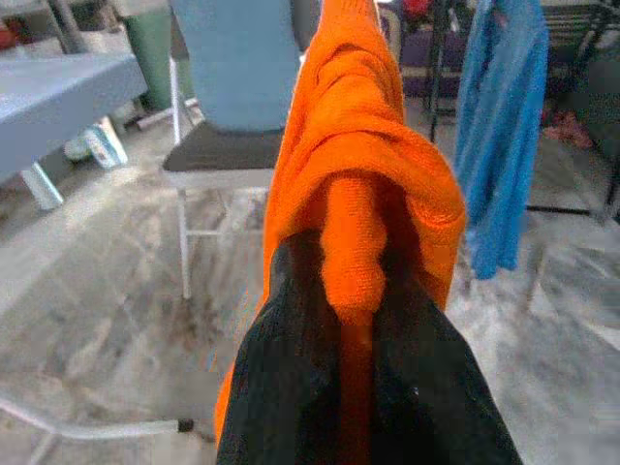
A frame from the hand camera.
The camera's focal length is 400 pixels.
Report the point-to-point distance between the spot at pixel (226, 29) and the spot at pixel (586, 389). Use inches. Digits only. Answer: 44.7
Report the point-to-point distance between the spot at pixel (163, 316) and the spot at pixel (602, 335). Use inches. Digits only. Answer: 43.4
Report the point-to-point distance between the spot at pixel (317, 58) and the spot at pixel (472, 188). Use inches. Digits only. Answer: 32.1
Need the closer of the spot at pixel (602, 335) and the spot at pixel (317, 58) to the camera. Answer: spot at pixel (317, 58)
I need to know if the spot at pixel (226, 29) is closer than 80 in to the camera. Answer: yes
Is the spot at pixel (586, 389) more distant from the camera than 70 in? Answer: no
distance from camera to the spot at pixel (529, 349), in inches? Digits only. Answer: 35.4
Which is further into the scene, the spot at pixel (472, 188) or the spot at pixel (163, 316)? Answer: spot at pixel (163, 316)
